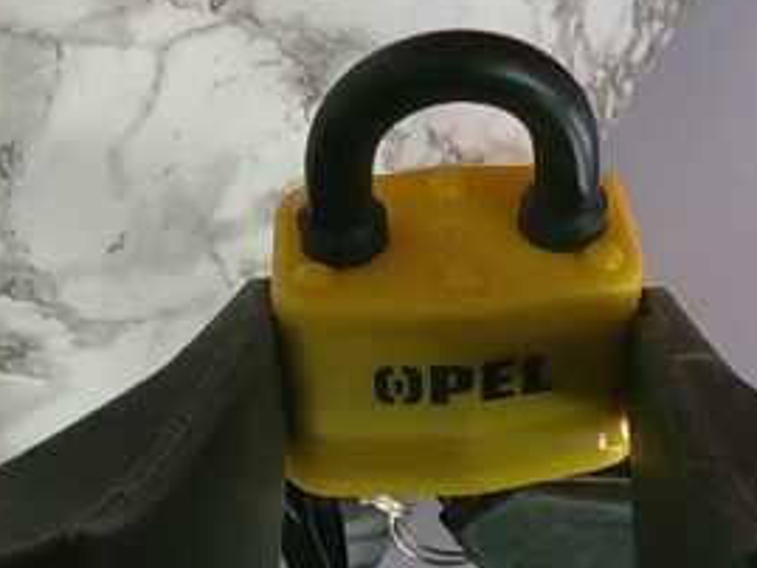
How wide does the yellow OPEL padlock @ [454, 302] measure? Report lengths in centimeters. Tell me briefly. The yellow OPEL padlock @ [454, 302]: about 4.3 centimeters.
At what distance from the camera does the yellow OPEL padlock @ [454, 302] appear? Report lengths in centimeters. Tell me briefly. Somewhere near 12.7 centimeters.
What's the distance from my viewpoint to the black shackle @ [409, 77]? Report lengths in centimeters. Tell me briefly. About 12.1 centimeters.
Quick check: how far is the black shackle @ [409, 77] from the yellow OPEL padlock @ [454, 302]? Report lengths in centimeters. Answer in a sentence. The distance is about 2.6 centimeters.
